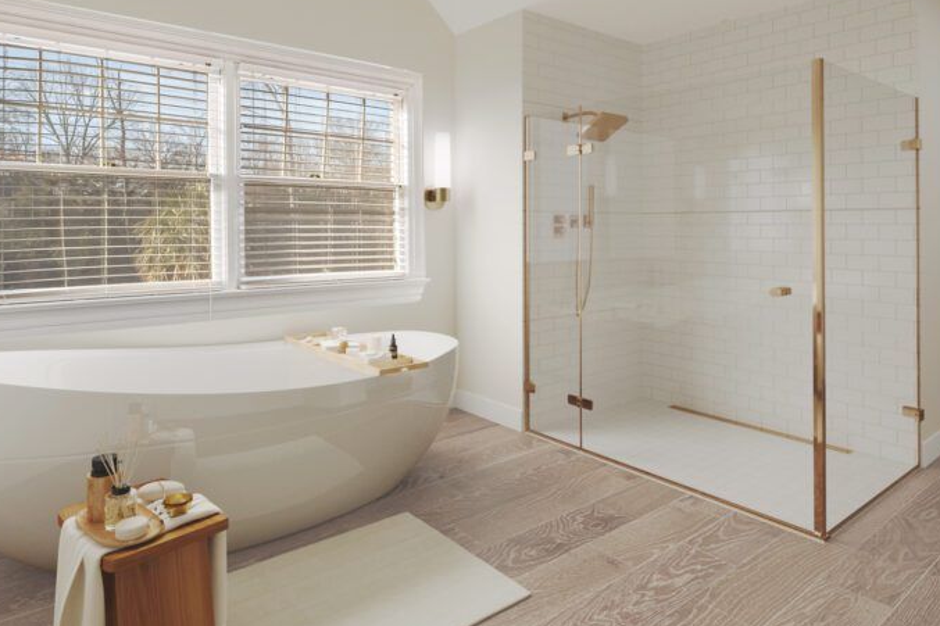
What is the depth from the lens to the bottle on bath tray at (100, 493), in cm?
169.1
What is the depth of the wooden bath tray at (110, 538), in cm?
161.1
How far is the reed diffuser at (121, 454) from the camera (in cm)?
175.0
